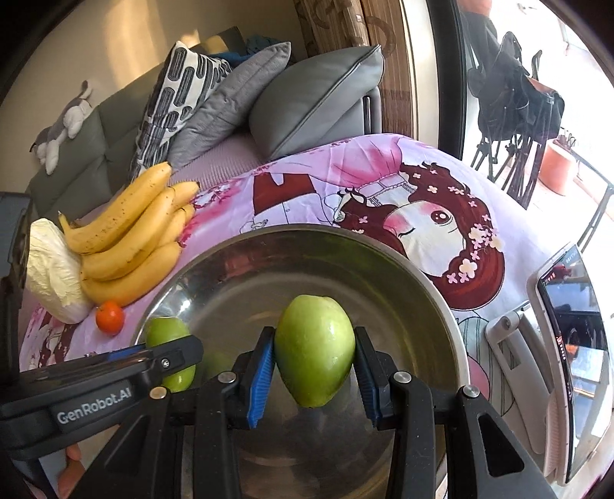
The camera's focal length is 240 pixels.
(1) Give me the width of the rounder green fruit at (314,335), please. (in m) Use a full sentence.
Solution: A gripper closing on the rounder green fruit at (314,335) needs an opening of about 0.036 m.
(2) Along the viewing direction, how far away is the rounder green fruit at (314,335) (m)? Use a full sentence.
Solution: The rounder green fruit at (314,335) has a depth from the camera of 0.097 m.
